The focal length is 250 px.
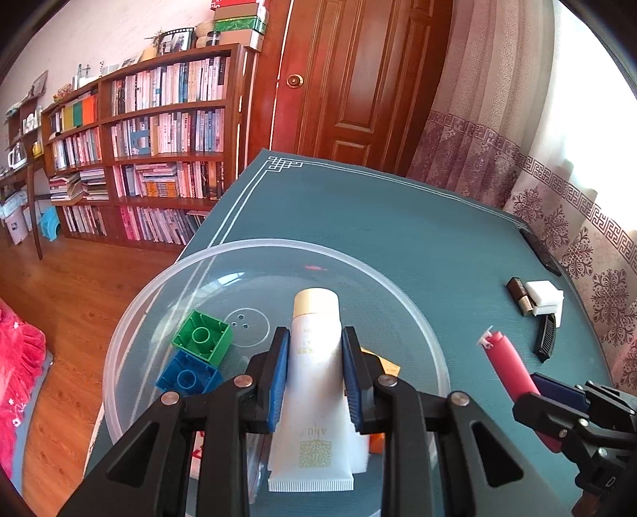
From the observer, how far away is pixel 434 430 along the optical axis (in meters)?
0.06

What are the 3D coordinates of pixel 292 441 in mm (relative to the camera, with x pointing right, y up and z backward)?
(-9, -71, -84)

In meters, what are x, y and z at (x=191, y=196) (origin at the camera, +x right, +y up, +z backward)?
(-0.630, 0.388, -1.106)

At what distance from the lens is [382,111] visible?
93.3cm

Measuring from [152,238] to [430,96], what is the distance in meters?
1.73

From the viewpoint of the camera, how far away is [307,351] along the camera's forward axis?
0.10 m

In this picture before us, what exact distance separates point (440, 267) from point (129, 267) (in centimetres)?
148.3

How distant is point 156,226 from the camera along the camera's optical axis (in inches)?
47.51

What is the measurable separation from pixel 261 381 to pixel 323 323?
0.144ft

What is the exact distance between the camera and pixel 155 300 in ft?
0.50

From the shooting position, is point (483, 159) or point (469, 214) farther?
point (483, 159)

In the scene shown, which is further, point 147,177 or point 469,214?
point 147,177

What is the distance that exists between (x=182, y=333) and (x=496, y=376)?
274 millimetres

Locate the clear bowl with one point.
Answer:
[131,318]

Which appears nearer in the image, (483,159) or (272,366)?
(272,366)

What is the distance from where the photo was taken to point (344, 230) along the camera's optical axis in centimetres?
30.3

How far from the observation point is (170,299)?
16.3cm

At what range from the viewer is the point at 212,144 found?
3.089 feet
